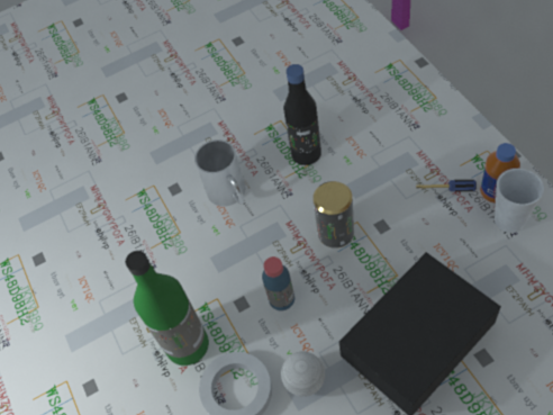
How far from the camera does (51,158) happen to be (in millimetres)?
1440

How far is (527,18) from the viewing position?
262.3 cm

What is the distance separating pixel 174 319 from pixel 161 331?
3.3cm

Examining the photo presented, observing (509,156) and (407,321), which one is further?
(509,156)

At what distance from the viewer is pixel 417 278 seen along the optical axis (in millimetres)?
1123

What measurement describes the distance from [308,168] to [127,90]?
0.46 meters

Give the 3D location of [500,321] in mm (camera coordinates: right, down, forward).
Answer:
(363, 184, 1137)

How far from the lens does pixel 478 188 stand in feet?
4.19

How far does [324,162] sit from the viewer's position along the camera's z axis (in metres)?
1.35

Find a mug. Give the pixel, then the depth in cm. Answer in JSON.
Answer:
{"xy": [225, 180], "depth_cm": 125.6}

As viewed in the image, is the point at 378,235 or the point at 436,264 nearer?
the point at 436,264

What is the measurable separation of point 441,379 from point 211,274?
0.43m

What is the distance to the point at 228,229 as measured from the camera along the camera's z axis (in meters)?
1.29

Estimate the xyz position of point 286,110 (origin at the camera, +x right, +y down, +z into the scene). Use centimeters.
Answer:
(1.7, -17.2, 124.2)

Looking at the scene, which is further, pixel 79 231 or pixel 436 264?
pixel 79 231

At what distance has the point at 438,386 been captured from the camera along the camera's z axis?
109.0cm

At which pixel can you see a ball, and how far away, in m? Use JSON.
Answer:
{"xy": [302, 373], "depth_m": 1.059}

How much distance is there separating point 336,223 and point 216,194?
9.78 inches

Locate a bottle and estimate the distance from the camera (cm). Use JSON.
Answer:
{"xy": [497, 169], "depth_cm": 118.5}

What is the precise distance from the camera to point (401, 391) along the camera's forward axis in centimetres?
102.8
